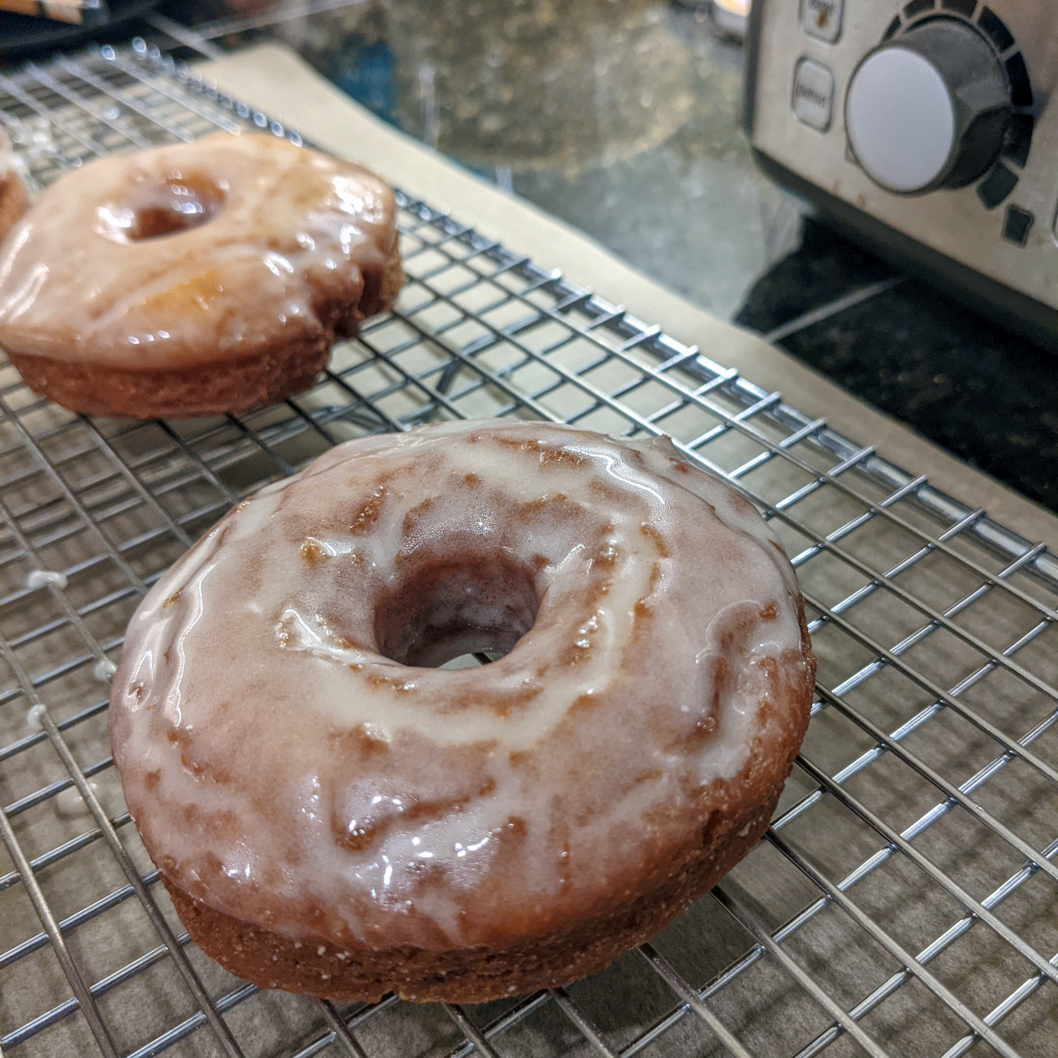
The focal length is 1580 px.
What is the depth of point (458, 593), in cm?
32.4
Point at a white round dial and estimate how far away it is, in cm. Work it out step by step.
Pixel: (928, 108)
Edge pixels: (880, 184), (977, 31)
Span in the image = √((977 - 880)² + (184 - 31)²) = 181 px
Physical span ≈ 4.0 cm
Distance = focal length · physical span / span in the image = 1580 · 4.0 / 181 = 34.9 cm
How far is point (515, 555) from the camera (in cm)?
31.1
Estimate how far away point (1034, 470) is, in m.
0.392
